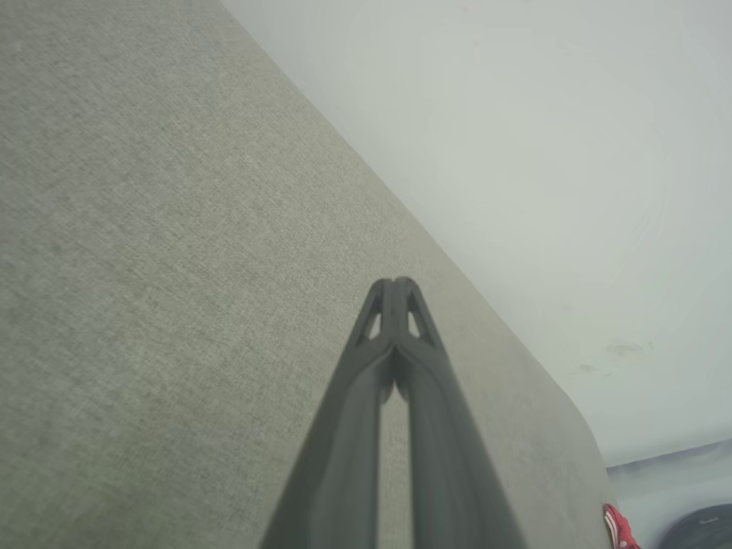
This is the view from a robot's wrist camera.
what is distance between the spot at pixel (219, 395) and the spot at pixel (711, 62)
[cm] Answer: 70.8 centimeters
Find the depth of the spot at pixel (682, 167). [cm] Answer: 54.2 centimeters
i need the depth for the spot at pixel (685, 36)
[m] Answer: 0.438 meters
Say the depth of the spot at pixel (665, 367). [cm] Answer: 81.3 centimeters
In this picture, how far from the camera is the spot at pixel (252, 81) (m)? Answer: 0.331 meters
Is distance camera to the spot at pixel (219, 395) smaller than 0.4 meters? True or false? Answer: true
